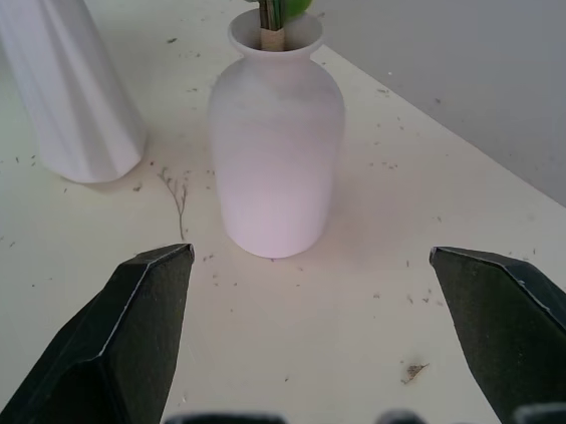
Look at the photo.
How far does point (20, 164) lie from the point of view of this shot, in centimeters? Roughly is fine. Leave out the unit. 31
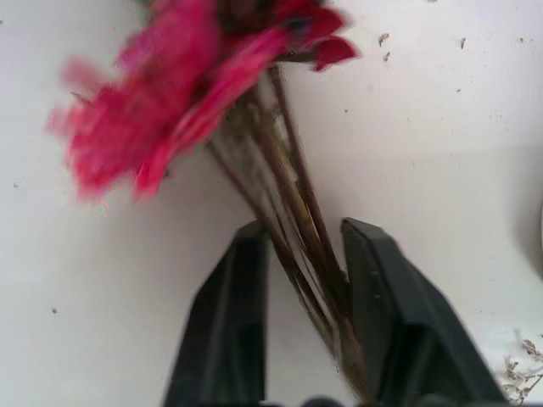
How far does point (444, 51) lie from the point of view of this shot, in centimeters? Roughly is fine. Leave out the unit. 12
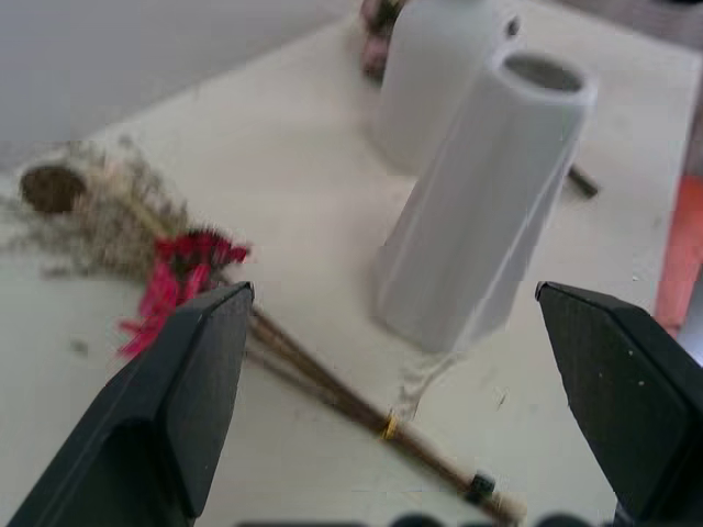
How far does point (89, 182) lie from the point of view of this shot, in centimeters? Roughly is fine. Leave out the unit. 25
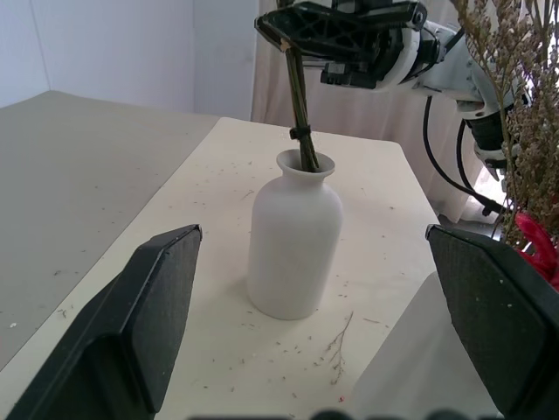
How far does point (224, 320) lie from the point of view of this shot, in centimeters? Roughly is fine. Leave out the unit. 30
